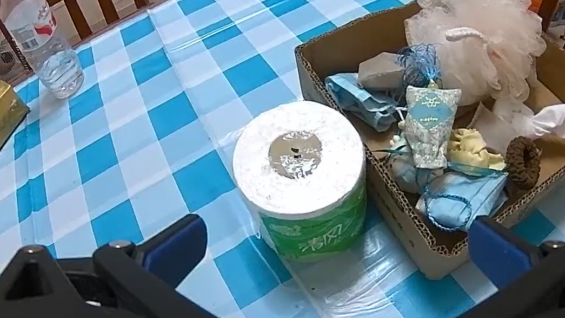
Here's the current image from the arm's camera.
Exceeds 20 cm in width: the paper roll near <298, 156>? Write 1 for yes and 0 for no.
0
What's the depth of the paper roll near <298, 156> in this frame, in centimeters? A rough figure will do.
29 cm
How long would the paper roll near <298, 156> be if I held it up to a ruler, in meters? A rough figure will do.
0.13 m
